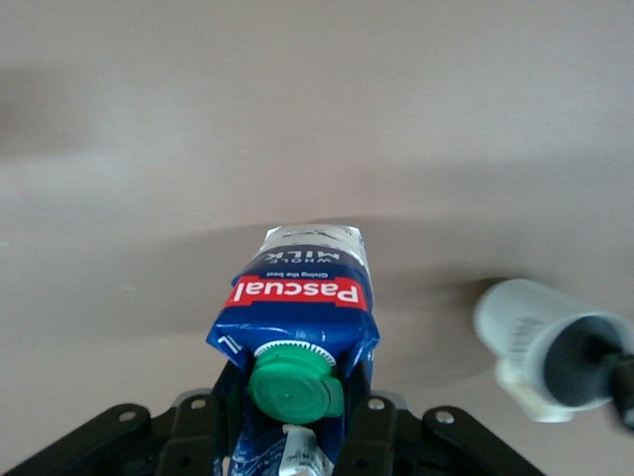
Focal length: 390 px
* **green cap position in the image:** (296, 382)
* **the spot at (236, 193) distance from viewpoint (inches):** 14
